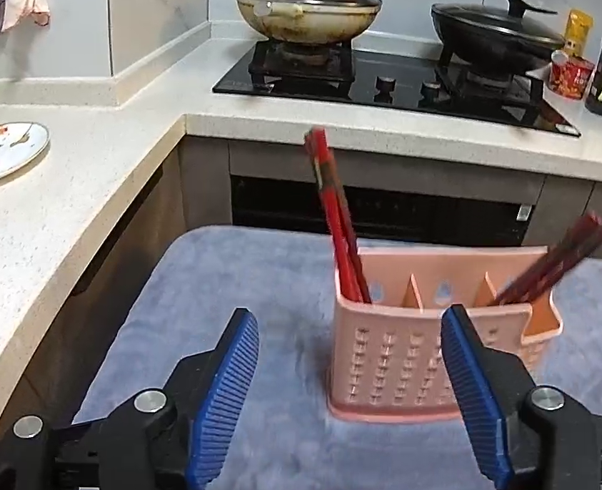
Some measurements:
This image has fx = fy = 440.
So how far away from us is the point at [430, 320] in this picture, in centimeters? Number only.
27.6
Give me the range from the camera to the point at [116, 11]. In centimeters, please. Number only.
64.5
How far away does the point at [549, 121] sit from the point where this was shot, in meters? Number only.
0.798
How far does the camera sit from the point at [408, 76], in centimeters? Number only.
94.3
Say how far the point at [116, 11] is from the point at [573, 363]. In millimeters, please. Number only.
856
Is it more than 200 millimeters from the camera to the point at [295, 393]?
Yes.
